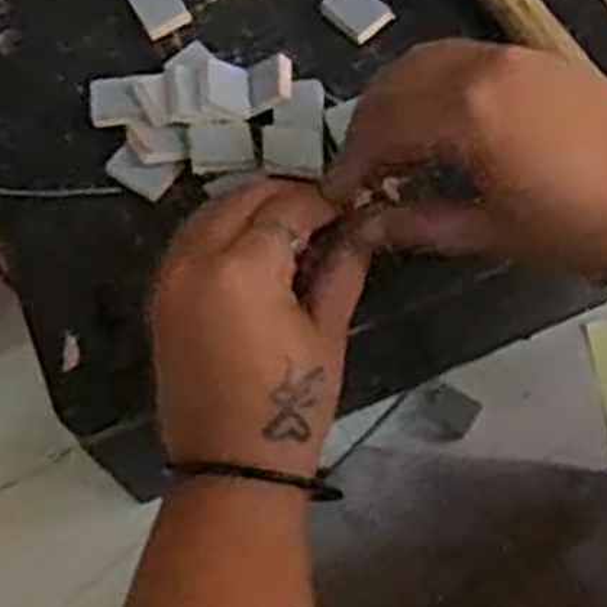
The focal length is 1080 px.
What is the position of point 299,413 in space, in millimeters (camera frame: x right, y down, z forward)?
(-1, 36, 357)

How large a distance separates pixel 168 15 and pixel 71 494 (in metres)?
0.23

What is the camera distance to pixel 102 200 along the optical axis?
44.6 cm

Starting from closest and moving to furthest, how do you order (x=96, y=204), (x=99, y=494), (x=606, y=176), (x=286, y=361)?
(x=606, y=176)
(x=286, y=361)
(x=96, y=204)
(x=99, y=494)

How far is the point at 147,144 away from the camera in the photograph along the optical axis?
0.43m

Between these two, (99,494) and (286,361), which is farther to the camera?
(99,494)

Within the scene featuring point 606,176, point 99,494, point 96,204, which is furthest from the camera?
point 99,494

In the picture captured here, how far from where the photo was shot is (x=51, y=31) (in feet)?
1.56

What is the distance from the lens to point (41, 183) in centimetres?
44.9

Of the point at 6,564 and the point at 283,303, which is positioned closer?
the point at 283,303

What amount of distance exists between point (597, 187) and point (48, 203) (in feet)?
0.76

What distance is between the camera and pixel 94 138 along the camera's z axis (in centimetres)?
45.5

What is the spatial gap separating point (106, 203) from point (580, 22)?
0.714 ft

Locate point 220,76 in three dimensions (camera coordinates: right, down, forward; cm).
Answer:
(-3.4, -9.4, 44.5)

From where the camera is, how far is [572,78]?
32.4 centimetres

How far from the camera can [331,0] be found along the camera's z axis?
46.6cm

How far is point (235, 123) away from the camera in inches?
17.25

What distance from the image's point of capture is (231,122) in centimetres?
43.8

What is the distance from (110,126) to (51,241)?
54 mm

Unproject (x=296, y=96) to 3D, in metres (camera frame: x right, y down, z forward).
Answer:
(-0.003, -0.086, 0.446)

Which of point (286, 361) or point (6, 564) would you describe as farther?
point (6, 564)

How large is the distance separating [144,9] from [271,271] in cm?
17.9

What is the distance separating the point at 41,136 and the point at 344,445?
207 millimetres
